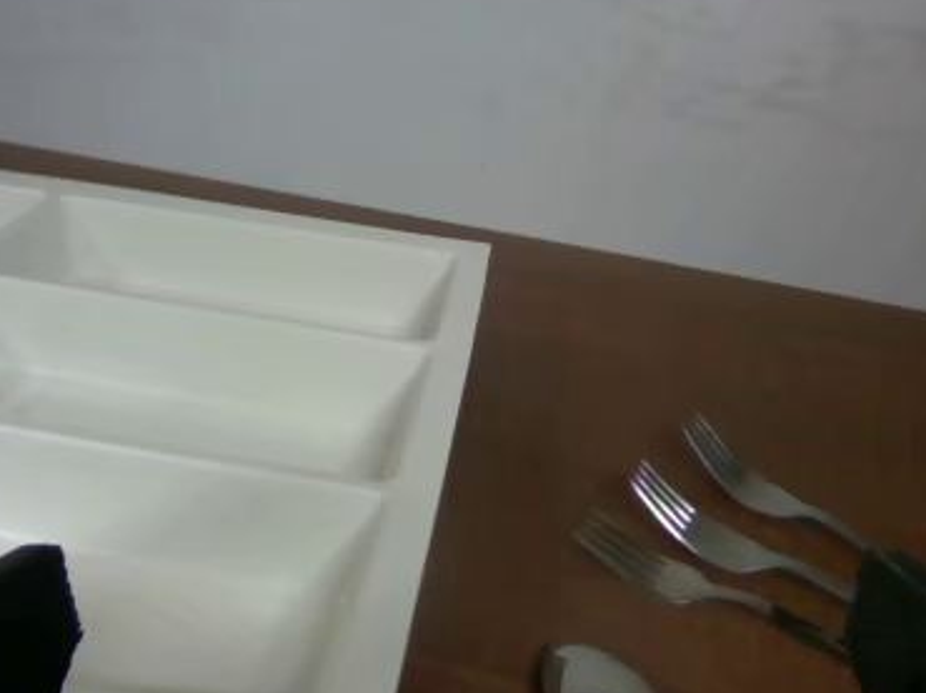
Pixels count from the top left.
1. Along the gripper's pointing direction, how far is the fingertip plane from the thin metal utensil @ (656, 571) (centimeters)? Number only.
18.8
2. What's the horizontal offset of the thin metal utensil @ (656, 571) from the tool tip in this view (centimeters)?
8.4 to the right
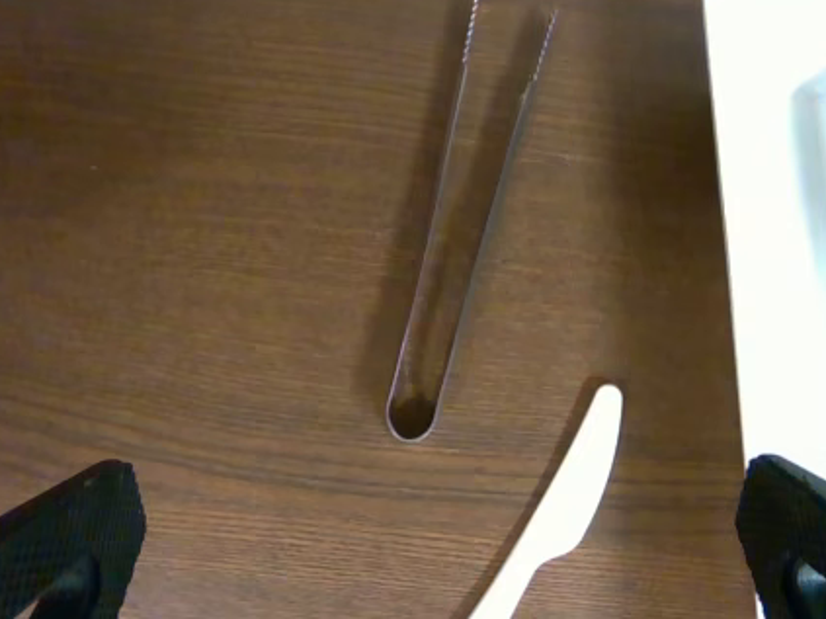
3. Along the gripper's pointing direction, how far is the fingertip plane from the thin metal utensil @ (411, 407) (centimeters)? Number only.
15.8
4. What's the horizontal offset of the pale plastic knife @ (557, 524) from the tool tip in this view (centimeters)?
4.9 to the right
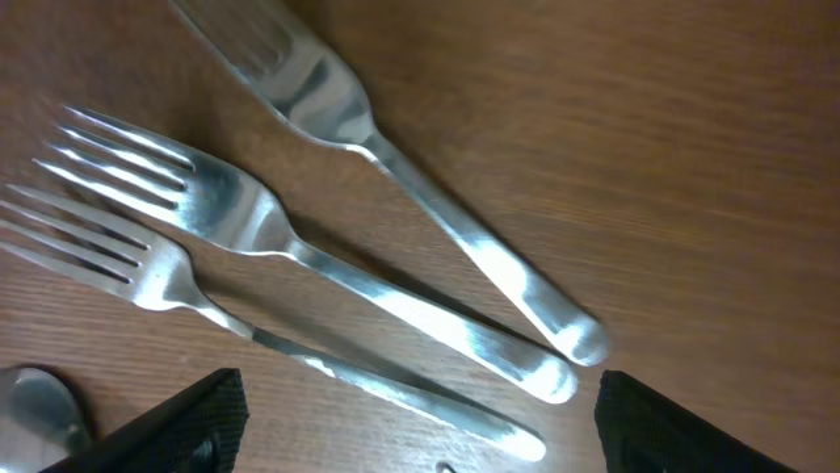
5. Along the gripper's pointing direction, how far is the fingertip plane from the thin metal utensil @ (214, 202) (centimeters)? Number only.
6.1
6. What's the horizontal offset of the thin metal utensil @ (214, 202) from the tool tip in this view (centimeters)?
6.8 to the left
